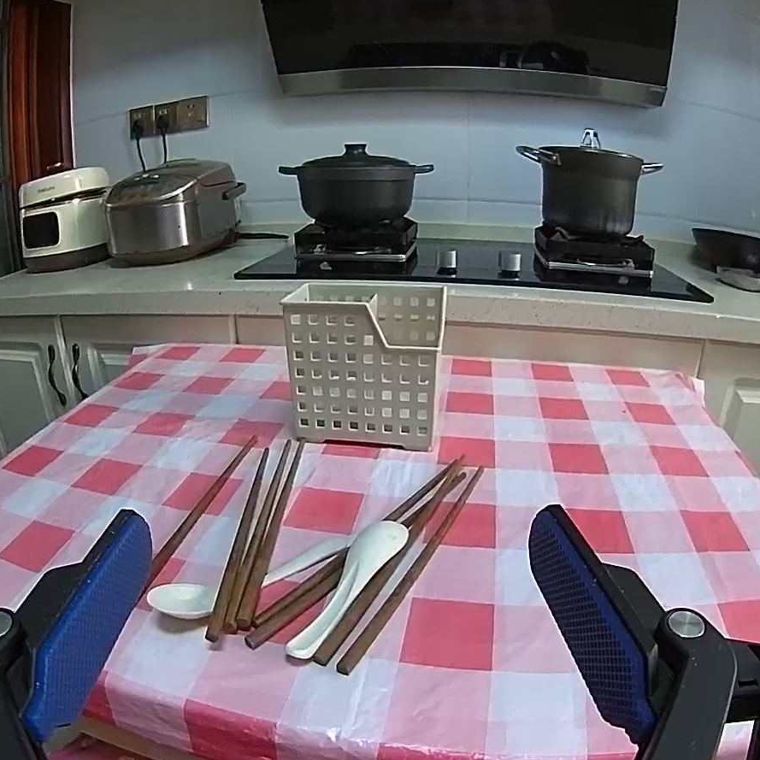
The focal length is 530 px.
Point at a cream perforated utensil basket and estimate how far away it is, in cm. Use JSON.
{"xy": [363, 347], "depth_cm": 47.6}
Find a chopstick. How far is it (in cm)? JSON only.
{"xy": [368, 636], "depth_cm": 29.6}
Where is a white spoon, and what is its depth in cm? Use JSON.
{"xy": [378, 544], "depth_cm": 35.7}
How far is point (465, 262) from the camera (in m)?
0.892
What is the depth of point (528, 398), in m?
0.607
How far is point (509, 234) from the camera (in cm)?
116.8
